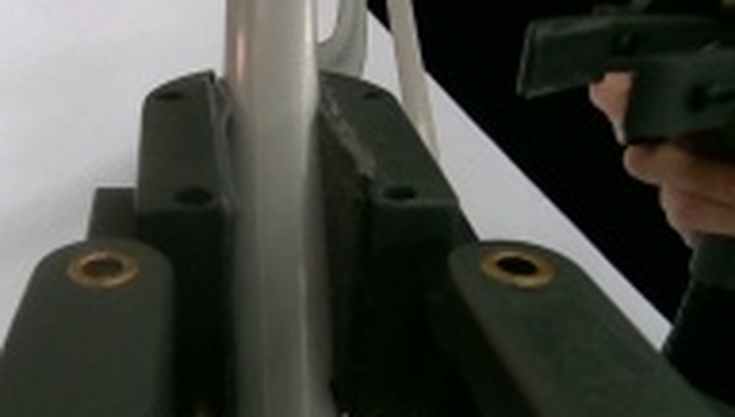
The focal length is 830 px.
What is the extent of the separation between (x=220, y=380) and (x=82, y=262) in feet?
0.07

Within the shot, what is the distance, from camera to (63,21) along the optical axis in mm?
421

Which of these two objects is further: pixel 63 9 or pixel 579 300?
pixel 63 9

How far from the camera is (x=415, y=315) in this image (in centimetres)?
9.1

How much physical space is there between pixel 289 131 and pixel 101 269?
3.6 cm

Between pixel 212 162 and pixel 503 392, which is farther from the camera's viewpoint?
pixel 212 162

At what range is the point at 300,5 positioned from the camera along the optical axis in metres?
0.12

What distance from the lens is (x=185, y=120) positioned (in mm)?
105

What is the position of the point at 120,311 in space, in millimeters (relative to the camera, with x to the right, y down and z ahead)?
(-22, 9, 71)

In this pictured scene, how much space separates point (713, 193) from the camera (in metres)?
0.36

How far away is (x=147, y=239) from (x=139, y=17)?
1.352ft

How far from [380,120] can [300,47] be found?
0.060 feet

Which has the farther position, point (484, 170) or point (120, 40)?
point (484, 170)

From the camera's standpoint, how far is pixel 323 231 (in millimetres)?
103

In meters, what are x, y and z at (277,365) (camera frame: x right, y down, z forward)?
(-0.010, 0.017, 0.092)

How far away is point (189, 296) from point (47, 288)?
0.02 metres

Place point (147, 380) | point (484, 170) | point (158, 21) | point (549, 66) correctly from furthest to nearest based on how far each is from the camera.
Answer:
1. point (484, 170)
2. point (158, 21)
3. point (549, 66)
4. point (147, 380)

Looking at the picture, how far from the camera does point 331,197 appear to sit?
0.10 metres

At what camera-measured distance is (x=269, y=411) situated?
0.295ft

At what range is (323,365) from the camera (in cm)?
9.4

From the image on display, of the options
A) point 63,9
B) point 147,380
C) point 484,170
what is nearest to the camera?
point 147,380

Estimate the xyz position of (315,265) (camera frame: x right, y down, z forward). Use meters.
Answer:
(-0.007, 0.007, 0.099)
